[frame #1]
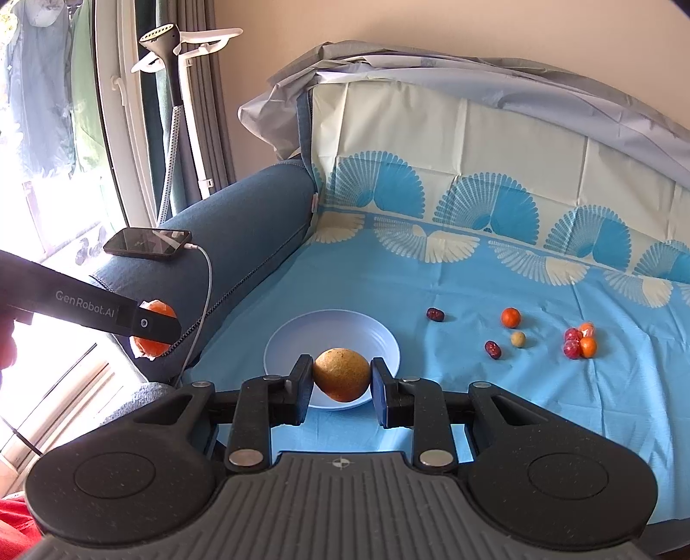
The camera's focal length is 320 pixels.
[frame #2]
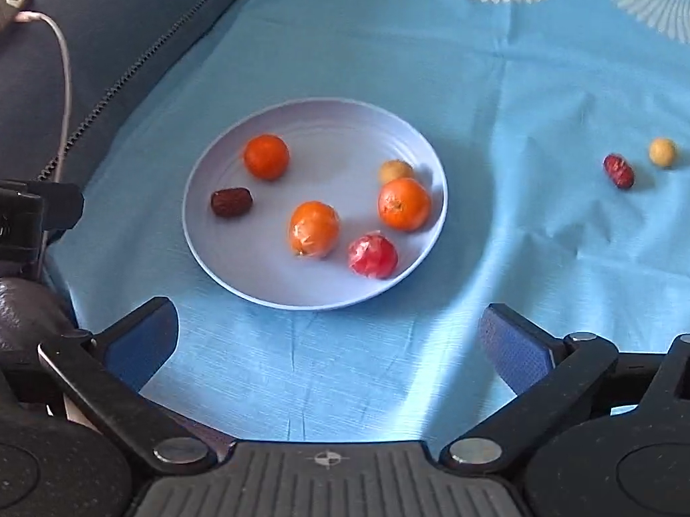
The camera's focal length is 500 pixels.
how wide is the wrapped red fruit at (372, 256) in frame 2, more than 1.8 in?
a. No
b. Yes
a.
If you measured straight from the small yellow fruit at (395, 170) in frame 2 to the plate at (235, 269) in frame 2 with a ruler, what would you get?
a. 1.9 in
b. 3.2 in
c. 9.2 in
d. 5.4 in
d.
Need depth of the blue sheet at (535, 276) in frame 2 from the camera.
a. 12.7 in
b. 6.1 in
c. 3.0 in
a.
